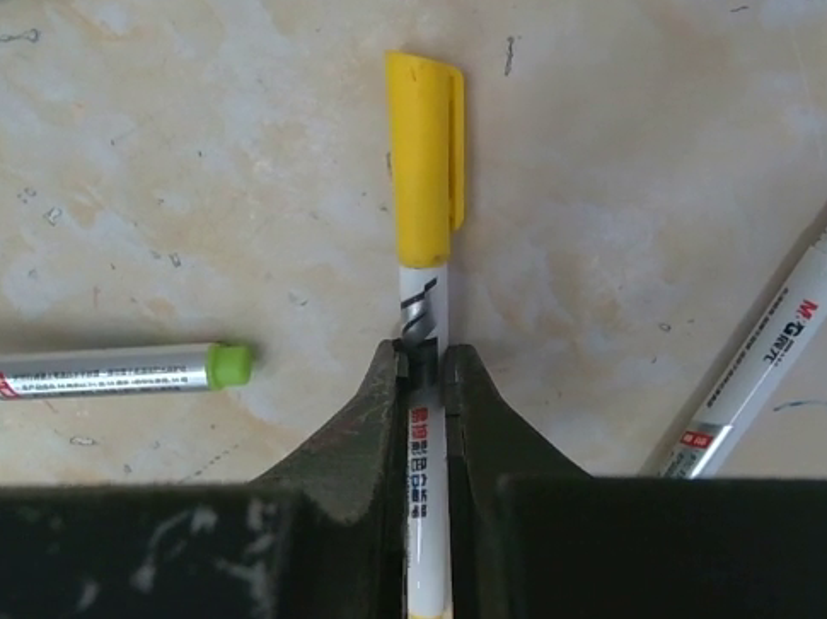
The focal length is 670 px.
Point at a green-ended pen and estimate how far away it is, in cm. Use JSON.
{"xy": [79, 370], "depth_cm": 14.6}
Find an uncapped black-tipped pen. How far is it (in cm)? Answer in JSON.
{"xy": [812, 289], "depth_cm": 13.3}
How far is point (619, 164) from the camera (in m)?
0.135
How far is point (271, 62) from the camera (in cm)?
13.3
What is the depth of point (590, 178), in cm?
13.7
